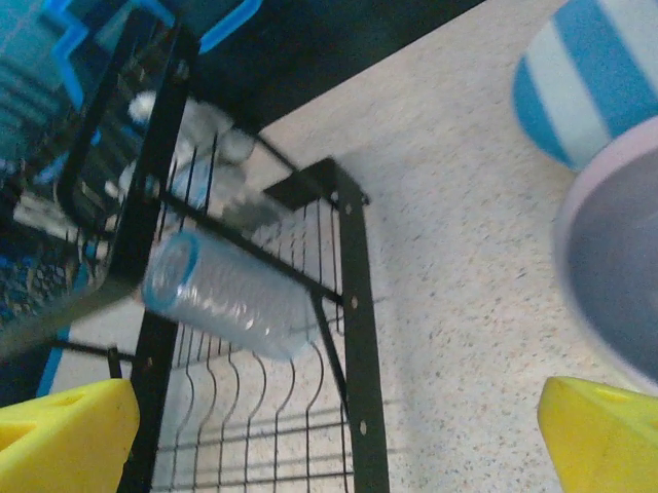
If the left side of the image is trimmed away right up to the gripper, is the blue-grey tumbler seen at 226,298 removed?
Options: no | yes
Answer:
yes
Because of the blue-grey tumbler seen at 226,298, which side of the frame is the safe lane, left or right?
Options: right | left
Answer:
right
